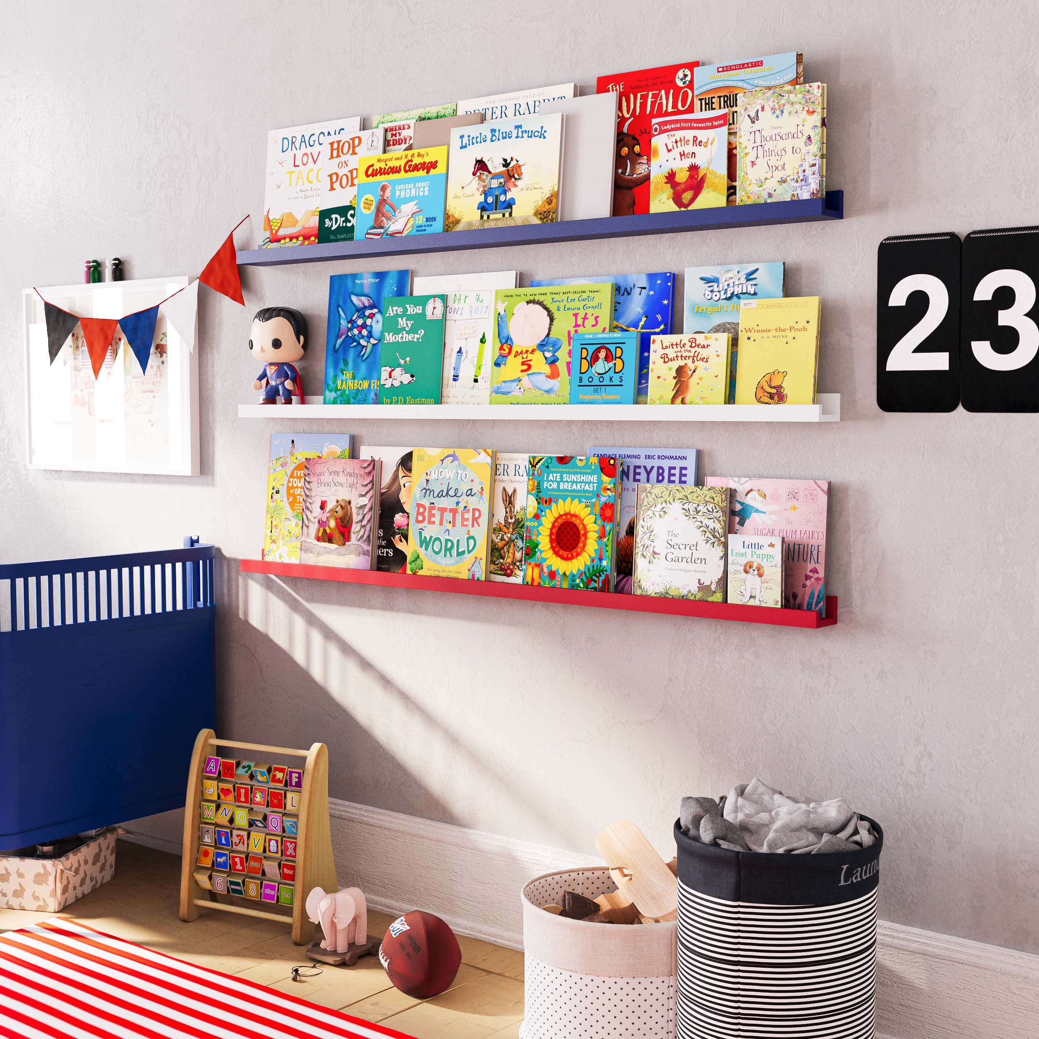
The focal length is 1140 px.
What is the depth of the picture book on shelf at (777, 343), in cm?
210.4
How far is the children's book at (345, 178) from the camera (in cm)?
270.5
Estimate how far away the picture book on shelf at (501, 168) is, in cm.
242.8
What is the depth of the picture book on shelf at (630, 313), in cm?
229.5
